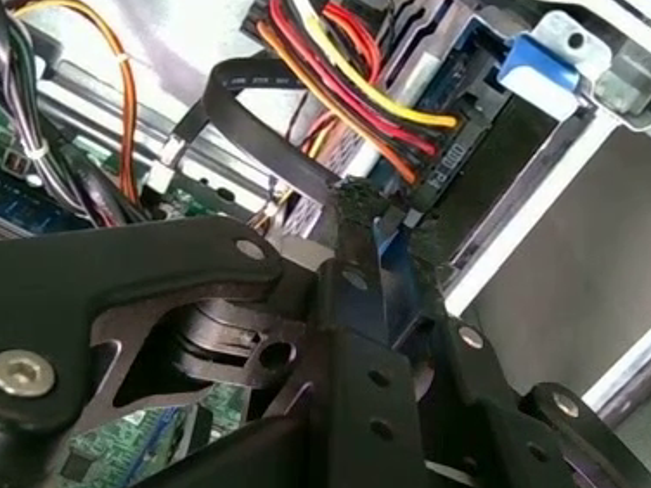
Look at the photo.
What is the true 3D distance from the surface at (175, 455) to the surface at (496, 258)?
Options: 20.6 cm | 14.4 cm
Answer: 20.6 cm
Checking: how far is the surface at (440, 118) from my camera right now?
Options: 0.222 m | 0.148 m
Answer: 0.148 m
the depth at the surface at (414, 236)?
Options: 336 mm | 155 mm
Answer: 155 mm
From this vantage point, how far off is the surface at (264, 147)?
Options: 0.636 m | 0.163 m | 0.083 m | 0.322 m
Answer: 0.163 m
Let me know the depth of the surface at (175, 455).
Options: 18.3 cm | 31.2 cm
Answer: 31.2 cm
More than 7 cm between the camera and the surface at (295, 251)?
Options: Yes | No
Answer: Yes
